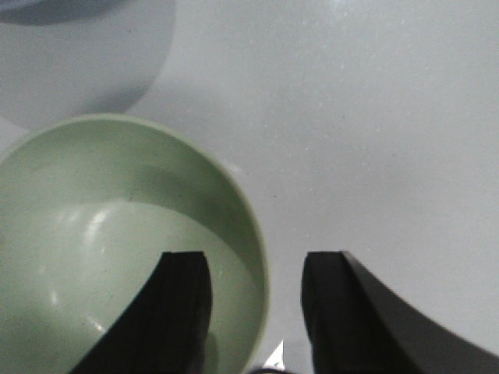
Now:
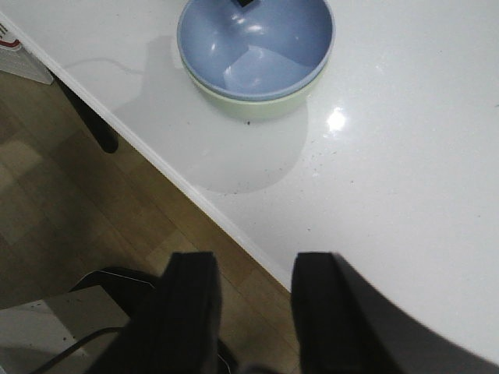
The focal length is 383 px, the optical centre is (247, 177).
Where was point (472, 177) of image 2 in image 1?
out of view
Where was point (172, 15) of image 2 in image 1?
out of view
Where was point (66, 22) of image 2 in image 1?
out of view
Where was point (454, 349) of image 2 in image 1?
on the gripper
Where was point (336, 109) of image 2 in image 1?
hidden
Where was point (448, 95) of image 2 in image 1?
out of view
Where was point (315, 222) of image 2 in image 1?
out of view
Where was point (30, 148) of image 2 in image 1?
out of view
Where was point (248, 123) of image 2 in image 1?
hidden
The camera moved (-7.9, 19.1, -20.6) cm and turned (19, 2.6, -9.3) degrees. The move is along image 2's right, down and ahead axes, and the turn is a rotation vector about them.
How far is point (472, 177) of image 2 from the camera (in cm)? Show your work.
Match in image 1: out of view, so can't triangulate
Estimated depth ≈ 34.5 cm
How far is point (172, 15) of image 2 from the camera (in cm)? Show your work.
Match in image 1: out of view, so can't triangulate
Estimated depth ≈ 43.2 cm
